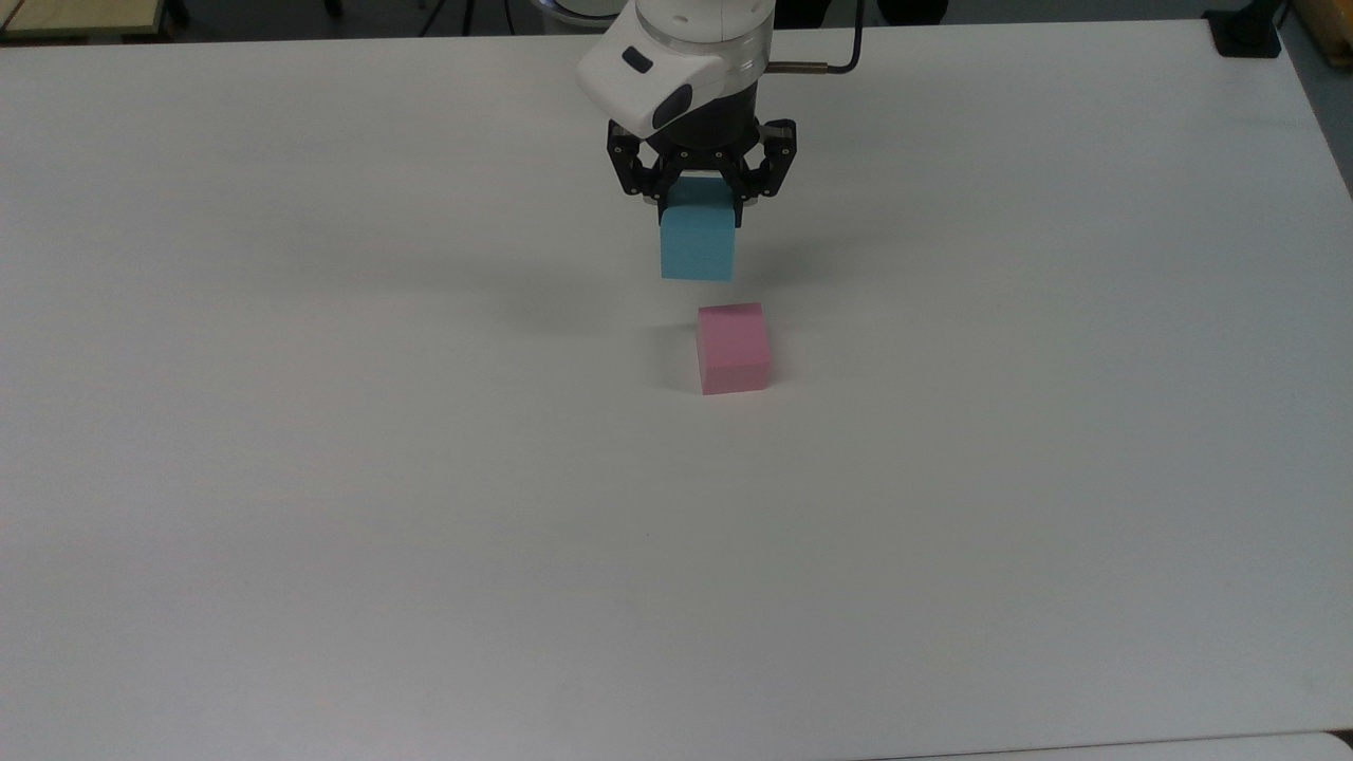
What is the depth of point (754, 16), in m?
0.562
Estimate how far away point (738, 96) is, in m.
0.624
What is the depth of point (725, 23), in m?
0.555
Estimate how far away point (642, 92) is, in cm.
57.1
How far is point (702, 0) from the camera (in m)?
0.542
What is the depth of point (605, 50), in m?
0.584
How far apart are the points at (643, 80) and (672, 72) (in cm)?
1.9
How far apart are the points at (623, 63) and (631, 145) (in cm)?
12.4
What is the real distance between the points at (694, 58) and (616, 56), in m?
0.050
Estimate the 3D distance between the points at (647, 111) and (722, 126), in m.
0.086
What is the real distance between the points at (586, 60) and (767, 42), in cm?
11.6
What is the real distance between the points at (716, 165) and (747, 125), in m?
0.047
